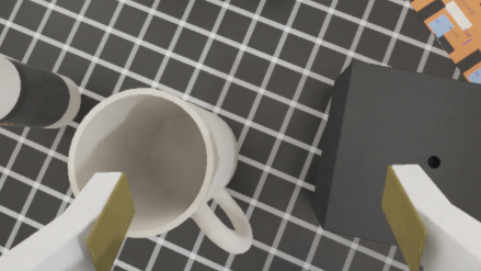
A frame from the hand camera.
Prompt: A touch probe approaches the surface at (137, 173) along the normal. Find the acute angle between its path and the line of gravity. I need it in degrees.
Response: 90°

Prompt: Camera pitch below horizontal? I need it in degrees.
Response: 84°

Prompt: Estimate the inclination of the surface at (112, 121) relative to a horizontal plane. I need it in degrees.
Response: 90°

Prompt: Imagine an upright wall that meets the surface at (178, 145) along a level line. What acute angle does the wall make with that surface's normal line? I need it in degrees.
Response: 0°

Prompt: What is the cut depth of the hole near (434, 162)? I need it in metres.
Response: 0.009 metres

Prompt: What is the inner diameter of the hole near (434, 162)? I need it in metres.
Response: 0.007 metres

